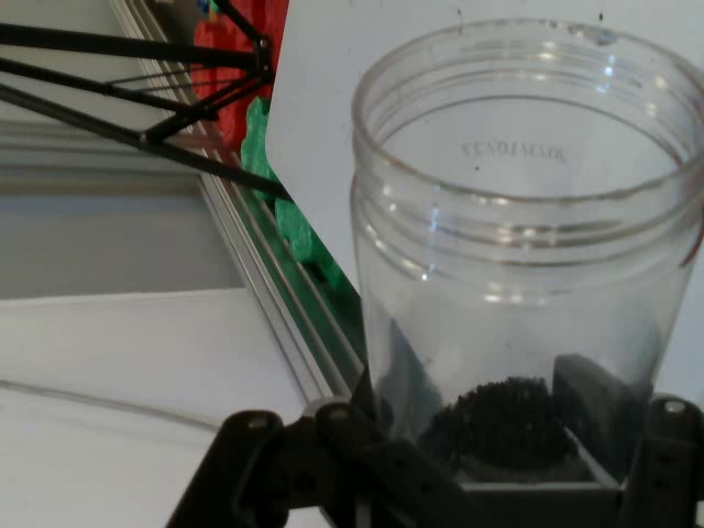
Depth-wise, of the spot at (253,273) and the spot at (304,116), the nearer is the spot at (304,116).
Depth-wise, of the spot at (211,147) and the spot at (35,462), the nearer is the spot at (35,462).
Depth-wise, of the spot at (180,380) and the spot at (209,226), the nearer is the spot at (180,380).
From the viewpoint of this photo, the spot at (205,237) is 915 mm away.
